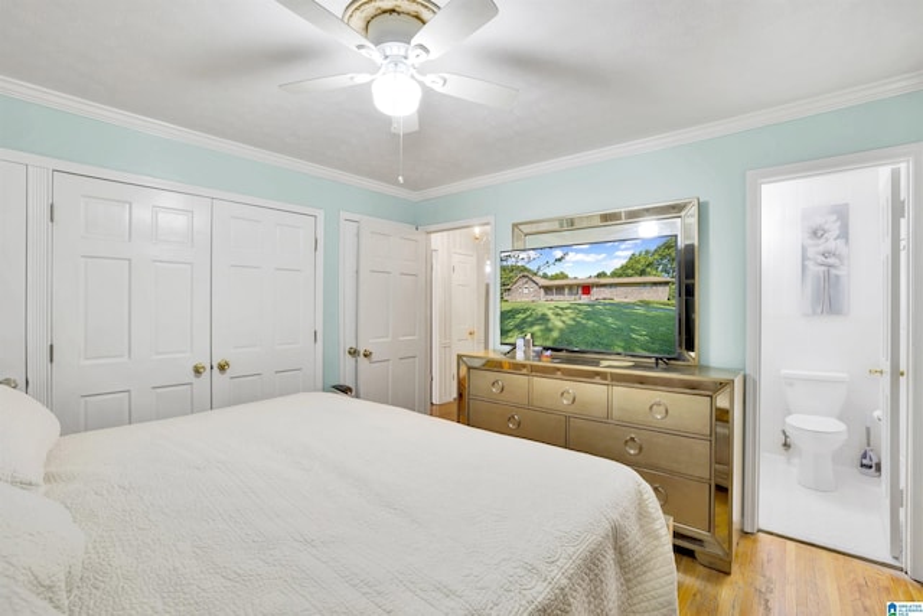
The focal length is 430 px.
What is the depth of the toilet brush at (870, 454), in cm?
322.9
